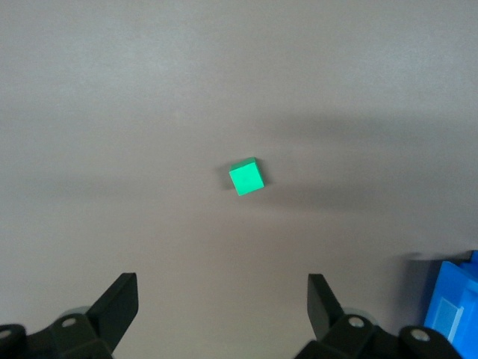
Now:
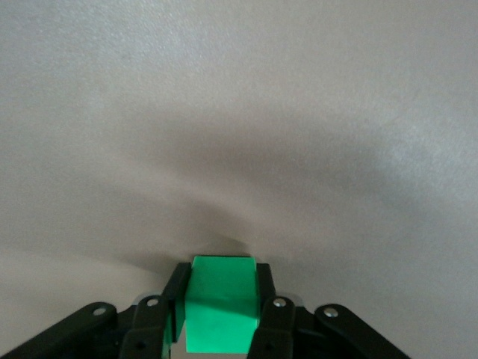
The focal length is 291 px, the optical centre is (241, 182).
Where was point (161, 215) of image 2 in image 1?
[221, 151]
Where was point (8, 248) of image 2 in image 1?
[171, 187]
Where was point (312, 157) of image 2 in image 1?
[266, 108]
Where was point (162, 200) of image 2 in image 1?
[219, 146]
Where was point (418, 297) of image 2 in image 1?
[335, 147]
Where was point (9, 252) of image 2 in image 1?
[171, 188]
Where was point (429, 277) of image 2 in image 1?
[335, 136]
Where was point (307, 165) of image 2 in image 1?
[265, 111]
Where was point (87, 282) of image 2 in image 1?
[203, 190]
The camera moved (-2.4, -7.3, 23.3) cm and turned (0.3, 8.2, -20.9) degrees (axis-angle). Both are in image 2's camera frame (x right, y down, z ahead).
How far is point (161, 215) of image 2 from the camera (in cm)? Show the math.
Same point in image 1: (221, 151)
Lens distortion: small
Without the rotation = (221, 151) rotated by (-0.3, -8.2, 20.9) degrees = (192, 139)
Shift in y = 139 - 215 = -76 px
Pixels from centre = 139 - 182 = -43 px
Depth = (focal length * move down - pixels from centre * move ahead) / shift = (291 * (-7.3) - (-43) * 23.3) / (-76) = (-2124.3 - (-1001.9)) / (-76) = -1122.4 / (-76) = 14.8 cm
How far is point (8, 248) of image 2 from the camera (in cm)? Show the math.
Same point in image 1: (171, 187)
Lens distortion: small
Without the rotation = (171, 187) rotated by (-0.3, -8.2, 20.9) degrees = (129, 155)
Shift in x = 129 - 8 = 121 px
Pixels from centre = 129 - 241 = -112 px
Depth = (focal length * move right - pixels from centre * move ahead) / shift = (291 * (-2.4) - (-112) * 23.3) / 121 = (-698.4 - (-2609.6)) / 121 = 1911.2 / 121 = 15.8 cm
